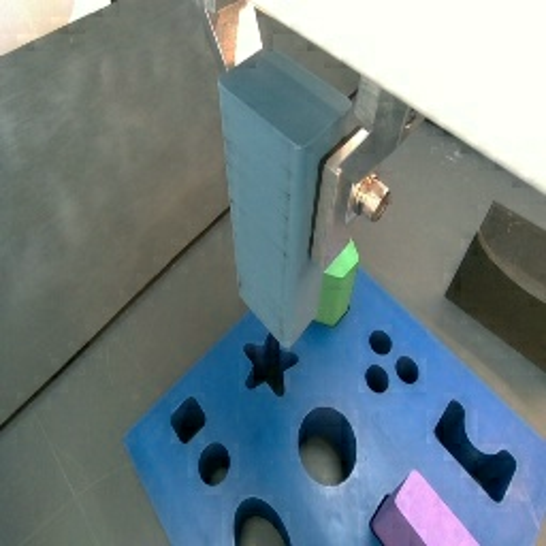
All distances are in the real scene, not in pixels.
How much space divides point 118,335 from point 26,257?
100 mm

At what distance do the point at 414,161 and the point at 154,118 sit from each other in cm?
35.5

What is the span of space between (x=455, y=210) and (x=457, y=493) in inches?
11.48

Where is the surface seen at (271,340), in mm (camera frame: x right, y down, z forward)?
(5, 43, 293)

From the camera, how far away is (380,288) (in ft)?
1.017

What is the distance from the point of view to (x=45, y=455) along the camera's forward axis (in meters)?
0.293

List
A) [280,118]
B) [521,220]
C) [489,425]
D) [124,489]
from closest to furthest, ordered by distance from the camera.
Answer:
[280,118] → [489,425] → [124,489] → [521,220]

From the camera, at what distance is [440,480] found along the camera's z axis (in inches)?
9.10

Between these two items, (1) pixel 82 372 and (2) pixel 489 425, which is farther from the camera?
(1) pixel 82 372

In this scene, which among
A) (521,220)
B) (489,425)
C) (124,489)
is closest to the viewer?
(489,425)

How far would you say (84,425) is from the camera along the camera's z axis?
0.998ft

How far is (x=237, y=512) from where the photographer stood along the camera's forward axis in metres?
0.231

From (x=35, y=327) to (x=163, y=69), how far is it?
0.810 ft

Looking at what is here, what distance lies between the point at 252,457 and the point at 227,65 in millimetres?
196

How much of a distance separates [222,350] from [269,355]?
0.138 ft

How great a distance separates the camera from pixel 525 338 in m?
0.321

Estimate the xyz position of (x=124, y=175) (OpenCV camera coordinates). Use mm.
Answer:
(-153, -80, 359)

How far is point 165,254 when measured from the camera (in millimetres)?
384

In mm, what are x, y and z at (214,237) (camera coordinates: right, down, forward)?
(-64, -35, 413)

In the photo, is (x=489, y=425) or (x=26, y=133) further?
(x=26, y=133)

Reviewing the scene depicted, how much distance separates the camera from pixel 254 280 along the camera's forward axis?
0.178 m

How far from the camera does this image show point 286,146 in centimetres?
11.0

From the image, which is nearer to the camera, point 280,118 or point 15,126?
point 280,118
